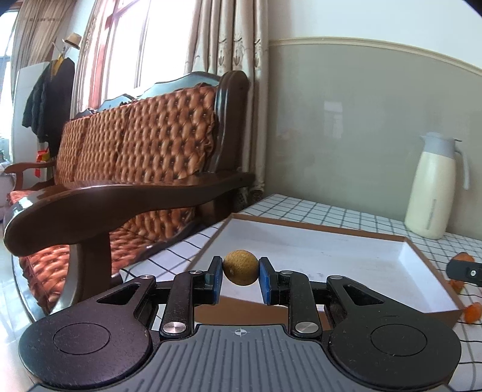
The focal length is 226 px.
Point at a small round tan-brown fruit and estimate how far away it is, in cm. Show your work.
Location: (240, 266)
Edge pixels: (241, 249), (241, 285)
Span in pixels = 285 - 249 = 36 px
Physical span ≈ 2.3 cm
Distance = focal length × physical span / span in pixels = 226 × 2.3 / 36 = 14.4 cm
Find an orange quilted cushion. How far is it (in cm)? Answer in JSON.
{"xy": [135, 157], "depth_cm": 76.6}
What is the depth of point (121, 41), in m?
1.201
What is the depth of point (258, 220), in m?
0.386
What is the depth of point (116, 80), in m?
1.292
